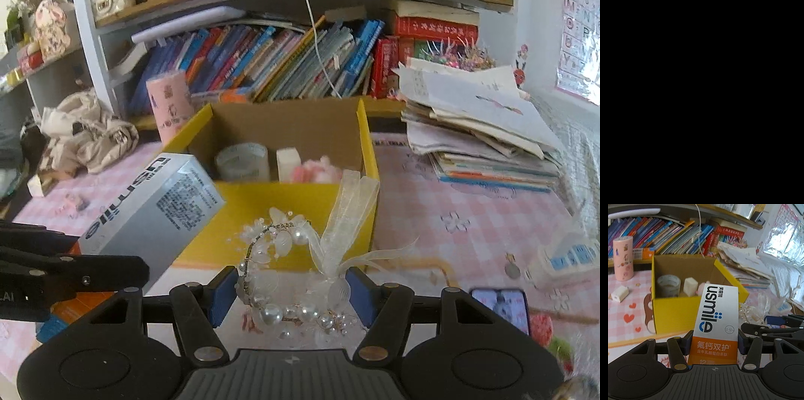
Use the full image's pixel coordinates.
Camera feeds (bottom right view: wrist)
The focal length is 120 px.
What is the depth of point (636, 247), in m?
0.421
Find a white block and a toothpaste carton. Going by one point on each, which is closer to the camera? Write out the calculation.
White block: pixel (690, 286), depth ≈ 38.7 cm
Toothpaste carton: pixel (718, 320), depth ≈ 13.7 cm
Depths: 13.7 < 38.7
Closer to the camera: toothpaste carton
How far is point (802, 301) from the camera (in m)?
1.787
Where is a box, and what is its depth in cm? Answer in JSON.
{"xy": [677, 311], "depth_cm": 24.0}
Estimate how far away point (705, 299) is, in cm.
15.5
